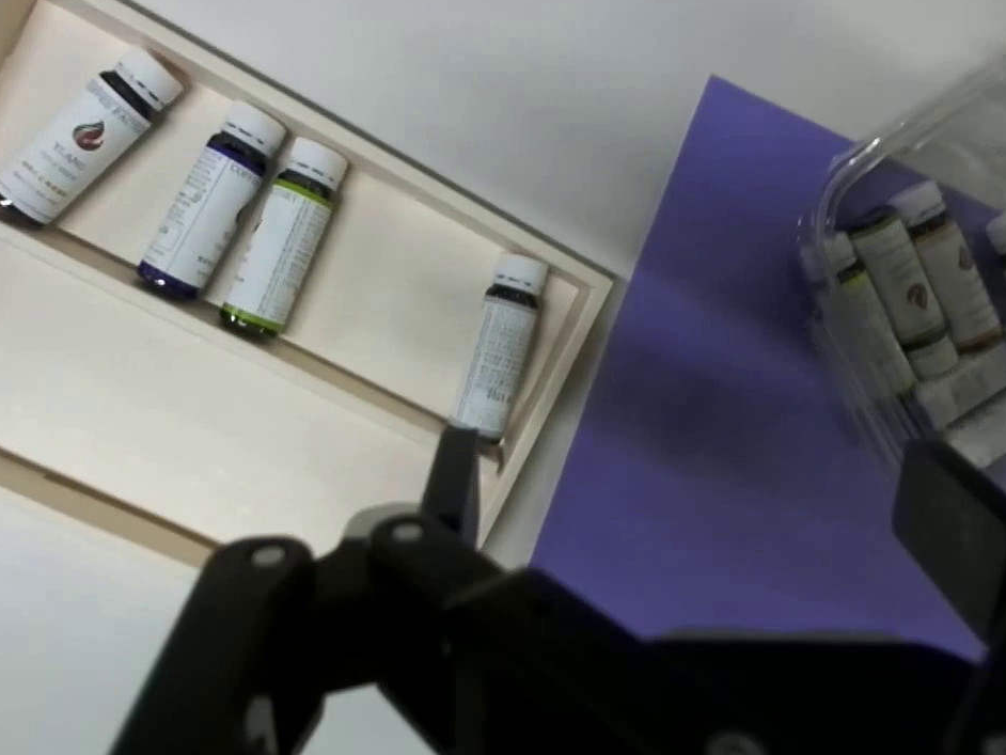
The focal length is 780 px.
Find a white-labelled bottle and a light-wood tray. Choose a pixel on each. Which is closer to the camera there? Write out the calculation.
White-labelled bottle: pixel (97, 126), depth: about 29.2 cm
Light-wood tray: pixel (202, 438), depth: about 32.5 cm
Compare the depths: 29.2 < 32.5
Closer to the camera: white-labelled bottle
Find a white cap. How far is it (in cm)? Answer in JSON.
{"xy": [249, 123], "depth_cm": 30.1}
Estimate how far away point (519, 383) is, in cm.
33.9
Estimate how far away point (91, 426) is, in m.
0.318
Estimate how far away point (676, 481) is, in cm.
36.2
